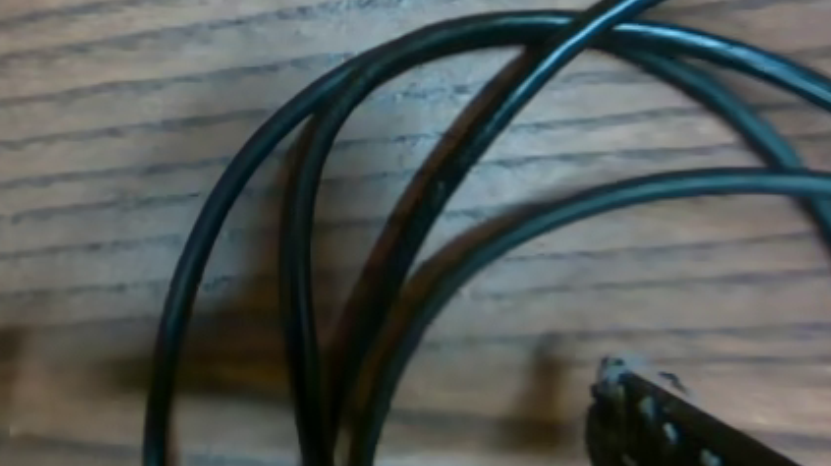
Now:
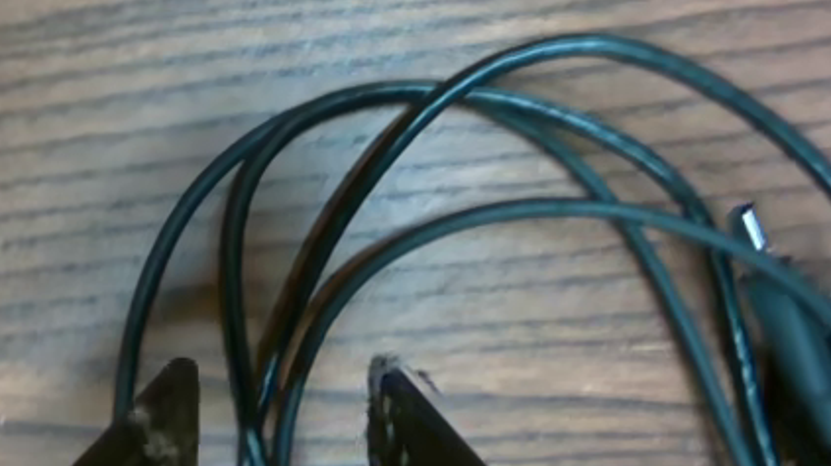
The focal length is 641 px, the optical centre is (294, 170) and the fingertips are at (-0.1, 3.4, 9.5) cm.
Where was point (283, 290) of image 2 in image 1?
[360, 281]
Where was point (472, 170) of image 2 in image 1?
[610, 130]
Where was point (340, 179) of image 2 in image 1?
[436, 141]
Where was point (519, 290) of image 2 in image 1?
[668, 288]
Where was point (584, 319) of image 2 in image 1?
[756, 329]
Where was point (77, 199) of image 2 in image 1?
[102, 162]
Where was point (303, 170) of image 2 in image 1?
[388, 127]
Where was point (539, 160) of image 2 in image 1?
[700, 118]
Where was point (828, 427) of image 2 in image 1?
out of view
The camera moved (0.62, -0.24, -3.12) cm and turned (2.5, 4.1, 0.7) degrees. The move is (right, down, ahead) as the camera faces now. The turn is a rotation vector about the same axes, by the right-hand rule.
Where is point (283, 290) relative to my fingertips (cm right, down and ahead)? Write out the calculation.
Match in image 1: (360, 281)
Lens distortion: small
Corrected for the turn = (360, 281) rotated by (-2.5, -4.1, -0.7) degrees = (316, 309)
Shift in x = 316 - 283 = 33 px
Pixels from centre = 316 - 294 = 22 px
Depth = (focal length * move right - pixels from centre * move ahead) / shift = (641 * 0.62 - 22 * (-3.12)) / 33 = (397.42 - (-68.64)) / 33 = 466.06 / 33 = 14.1 cm
Right of the camera = (x - centre x) * depth / focal length = (283 - 294) * 14.1 / 641 = -0.2 cm
Down from the camera = (y - centre y) * depth / focal length = (290 - 170) * 14.1 / 641 = 2.6 cm
From the fingertips = (right, down, depth) - fingertips = (-0.2, 2.6, 14.1) - (-0.1, 3.4, 9.5) = (-0.1, -0.8, 4.6) cm
Would the fingertips close on that exact spot? no
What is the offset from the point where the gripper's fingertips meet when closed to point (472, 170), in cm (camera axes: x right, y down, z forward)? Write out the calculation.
Match in image 1: (610, 130)
Lens distortion: small
Corrected for the turn = (610, 130) rotated by (-2.5, -4.1, -0.7) degrees = (554, 155)
Shift in x = 554 - 472 = 82 px
Pixels from centre = 554 - 294 = 260 px
Depth = (focal length * move right - pixels from centre * move ahead) / shift = (641 * 0.62 - 260 * (-3.12)) / 82 = (397.42 - (-811.2)) / 82 = 1208.62 / 82 = 14.7 cm
Right of the camera = (x - centre x) * depth / focal length = (472 - 294) * 14.7 / 641 = 4.1 cm
Down from the camera = (y - centre y) * depth / focal length = (170 - 170) * 14.7 / 641 = 0.0 cm
From the fingertips = (right, down, depth) - fingertips = (4.1, 0.0, 14.7) - (-0.1, 3.4, 9.5) = (4.2, -3.4, 5.2) cm
Would the fingertips close on that exact spot? no
